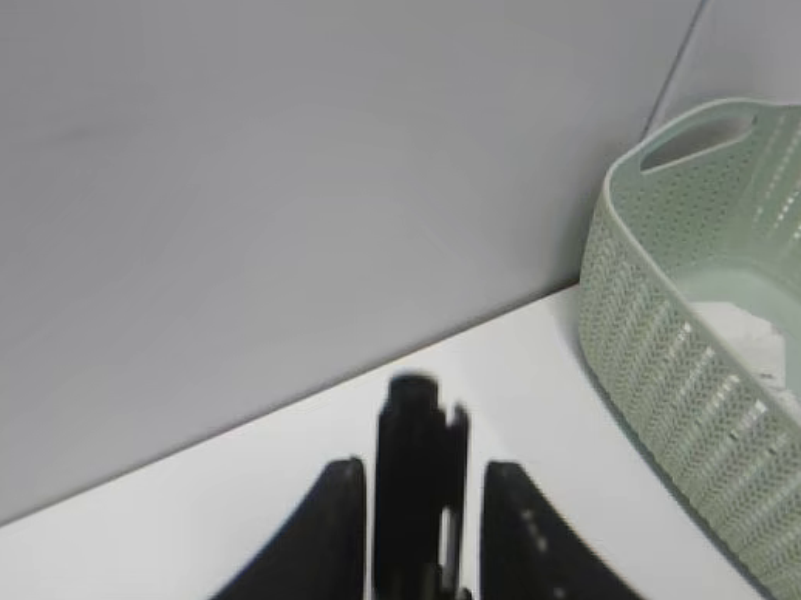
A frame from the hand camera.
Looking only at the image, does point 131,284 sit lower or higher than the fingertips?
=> In the image, point 131,284 appears higher than the fingertips.
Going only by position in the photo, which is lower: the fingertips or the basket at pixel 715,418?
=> The fingertips are lower in the photo.
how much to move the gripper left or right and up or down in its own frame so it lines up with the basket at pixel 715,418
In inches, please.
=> It's 3.8 in to the right and 1.9 in down in the gripper's frame.
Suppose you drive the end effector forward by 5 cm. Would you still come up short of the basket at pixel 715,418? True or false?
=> True.
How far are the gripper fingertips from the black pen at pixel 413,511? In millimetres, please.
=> Around 11 mm, I'd say.
